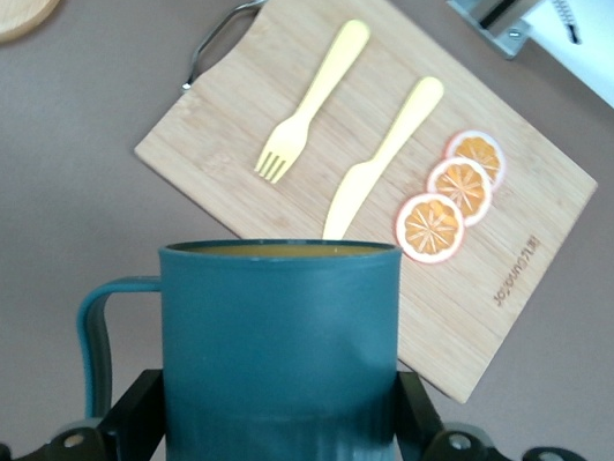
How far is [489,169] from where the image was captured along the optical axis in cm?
38.3

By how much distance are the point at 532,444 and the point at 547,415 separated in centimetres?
2.8

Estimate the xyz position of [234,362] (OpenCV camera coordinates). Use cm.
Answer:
(-1.8, 3.4, 11.4)

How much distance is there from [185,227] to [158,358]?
10.1cm

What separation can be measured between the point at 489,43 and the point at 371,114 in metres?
0.15

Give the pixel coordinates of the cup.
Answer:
[279,356]

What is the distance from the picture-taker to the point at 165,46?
363mm

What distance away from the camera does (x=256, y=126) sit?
352mm

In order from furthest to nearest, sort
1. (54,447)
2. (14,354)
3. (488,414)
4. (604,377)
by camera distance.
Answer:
(604,377) > (488,414) > (14,354) > (54,447)

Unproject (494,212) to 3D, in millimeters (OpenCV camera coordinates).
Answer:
(161, -16, 383)

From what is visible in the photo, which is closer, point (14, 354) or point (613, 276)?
point (14, 354)

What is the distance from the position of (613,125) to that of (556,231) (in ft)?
0.46

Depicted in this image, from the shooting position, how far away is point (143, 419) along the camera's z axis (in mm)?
131

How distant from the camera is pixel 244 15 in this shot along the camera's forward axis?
378 mm

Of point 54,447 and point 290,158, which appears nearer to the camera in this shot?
point 54,447

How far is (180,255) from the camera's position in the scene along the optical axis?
0.12 metres

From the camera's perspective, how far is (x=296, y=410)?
11.5cm

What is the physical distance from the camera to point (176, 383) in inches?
5.00
